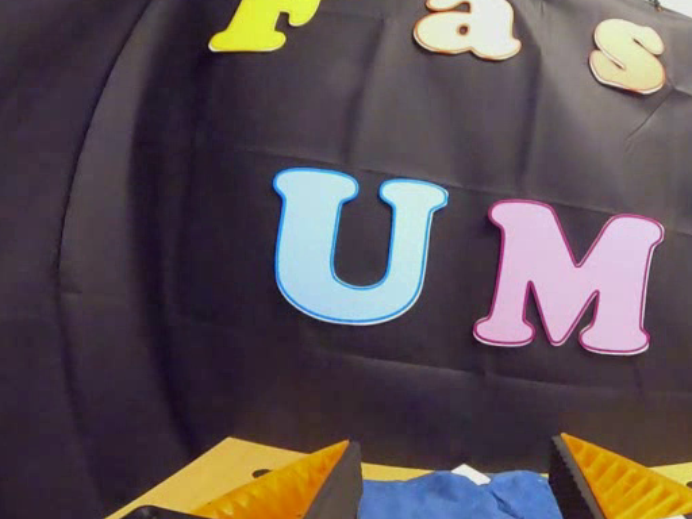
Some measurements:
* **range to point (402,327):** 0.741 m
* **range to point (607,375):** 0.663 m
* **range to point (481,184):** 0.728 m
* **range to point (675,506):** 0.068 m
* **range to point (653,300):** 0.642 m
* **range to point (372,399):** 0.746 m
